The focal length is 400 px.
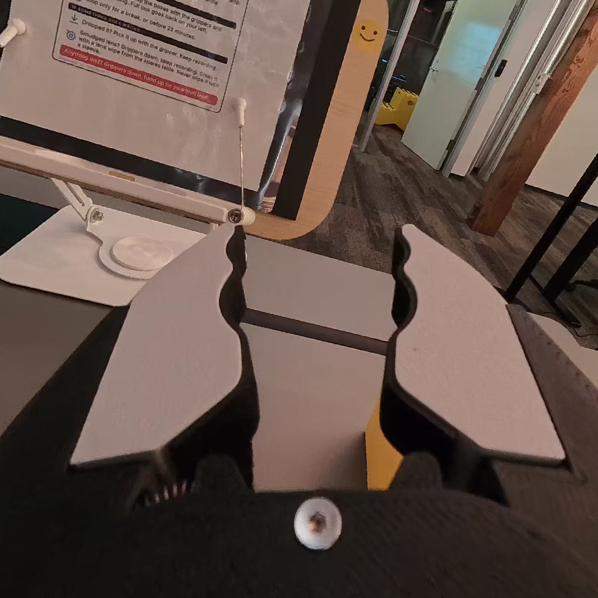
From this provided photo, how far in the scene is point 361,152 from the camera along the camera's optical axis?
3751mm

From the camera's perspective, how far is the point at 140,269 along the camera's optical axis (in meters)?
0.432

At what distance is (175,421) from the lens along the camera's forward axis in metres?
0.072

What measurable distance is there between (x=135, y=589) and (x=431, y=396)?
0.163ft

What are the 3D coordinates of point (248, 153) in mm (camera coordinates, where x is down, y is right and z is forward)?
(-122, -40, 314)

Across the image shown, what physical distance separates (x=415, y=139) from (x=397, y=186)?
62.98 inches

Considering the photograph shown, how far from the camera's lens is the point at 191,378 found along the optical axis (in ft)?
0.257

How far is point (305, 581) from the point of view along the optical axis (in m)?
0.050

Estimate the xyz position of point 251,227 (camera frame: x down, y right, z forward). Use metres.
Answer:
(-0.065, -0.039, 0.335)

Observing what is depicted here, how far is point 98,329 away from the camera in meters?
0.090

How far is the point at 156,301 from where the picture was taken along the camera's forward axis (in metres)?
0.096

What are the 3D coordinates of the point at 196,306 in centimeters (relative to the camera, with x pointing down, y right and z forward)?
(0.1, -2.3, 9.4)

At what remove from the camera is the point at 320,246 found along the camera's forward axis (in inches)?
81.78

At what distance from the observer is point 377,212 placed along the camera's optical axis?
266.3 cm
